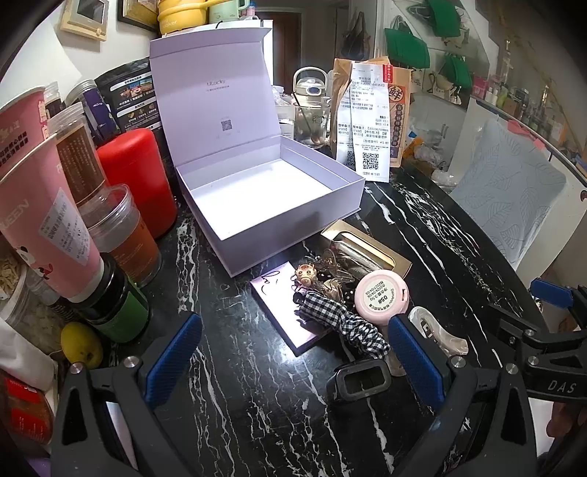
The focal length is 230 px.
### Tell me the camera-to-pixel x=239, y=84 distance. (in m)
0.33 meters

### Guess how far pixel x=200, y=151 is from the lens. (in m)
0.34 meters

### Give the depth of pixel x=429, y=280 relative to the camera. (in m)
0.25 meters

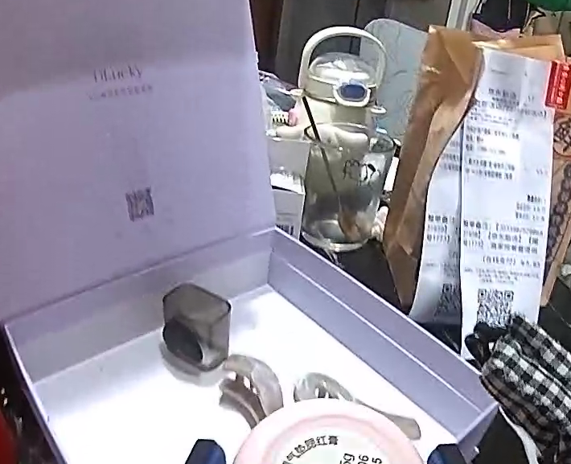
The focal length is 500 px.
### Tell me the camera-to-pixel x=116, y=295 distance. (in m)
0.32 meters

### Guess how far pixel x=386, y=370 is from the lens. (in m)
0.33 meters

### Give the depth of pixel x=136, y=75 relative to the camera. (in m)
0.31 meters

